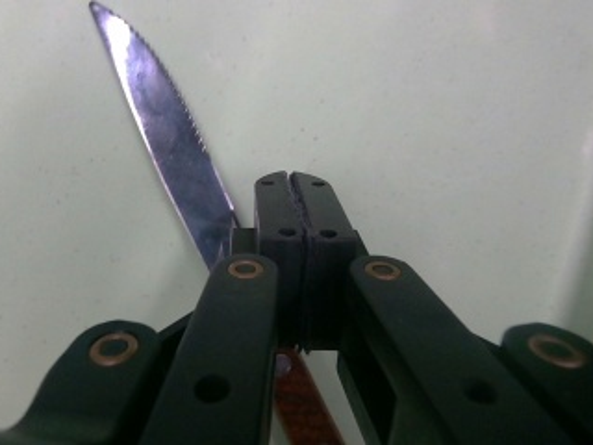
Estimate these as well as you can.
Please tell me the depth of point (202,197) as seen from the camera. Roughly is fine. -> 0.12 m.
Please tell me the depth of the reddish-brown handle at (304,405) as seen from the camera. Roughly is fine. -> 0.10 m.
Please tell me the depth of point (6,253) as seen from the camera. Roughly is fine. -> 0.10 m.
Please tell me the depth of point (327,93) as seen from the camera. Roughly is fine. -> 0.13 m.
